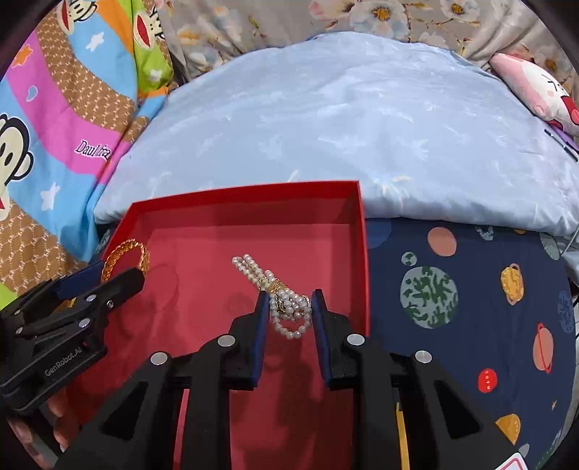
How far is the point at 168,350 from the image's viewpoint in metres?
0.156

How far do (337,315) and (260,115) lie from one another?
0.295m

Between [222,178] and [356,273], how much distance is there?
0.526 ft

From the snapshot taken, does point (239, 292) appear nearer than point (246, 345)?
No

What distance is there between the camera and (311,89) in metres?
0.321

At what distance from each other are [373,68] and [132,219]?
566 mm

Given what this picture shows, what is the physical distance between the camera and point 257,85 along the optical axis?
39.0 centimetres

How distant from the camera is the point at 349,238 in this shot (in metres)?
0.185

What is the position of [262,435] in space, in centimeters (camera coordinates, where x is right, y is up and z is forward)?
(-1.9, -13.1, 11.0)

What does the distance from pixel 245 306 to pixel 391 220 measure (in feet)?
0.477

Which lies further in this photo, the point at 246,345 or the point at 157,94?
the point at 157,94

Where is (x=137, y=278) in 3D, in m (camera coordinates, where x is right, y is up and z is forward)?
(-0.106, -0.024, 0.127)

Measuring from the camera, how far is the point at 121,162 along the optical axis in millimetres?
317

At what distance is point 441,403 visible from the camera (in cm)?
4.4

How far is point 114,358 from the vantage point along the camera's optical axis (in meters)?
0.155

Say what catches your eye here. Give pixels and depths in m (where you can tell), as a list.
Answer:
- planet-print sheet (470, 307): 0.129 m
- bunched white pearl bracelet (289, 311)

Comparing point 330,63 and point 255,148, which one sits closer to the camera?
point 255,148

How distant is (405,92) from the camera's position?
28.7 centimetres
